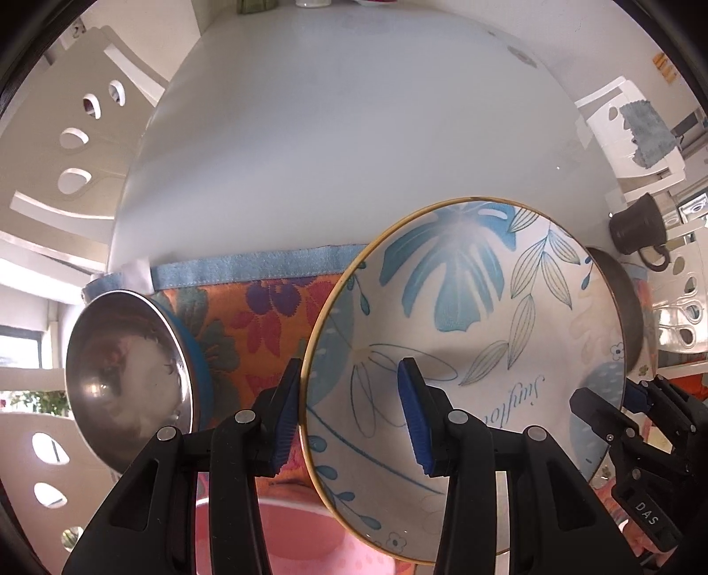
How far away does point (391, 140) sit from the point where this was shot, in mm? 315 millimetres.
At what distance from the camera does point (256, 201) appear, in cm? 28.3 centimetres.
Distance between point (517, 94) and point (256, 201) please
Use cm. 58.3 centimetres.
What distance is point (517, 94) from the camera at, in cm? 38.4 centimetres.
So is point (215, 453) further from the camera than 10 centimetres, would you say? No.
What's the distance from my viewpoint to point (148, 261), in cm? 25.4 centimetres.
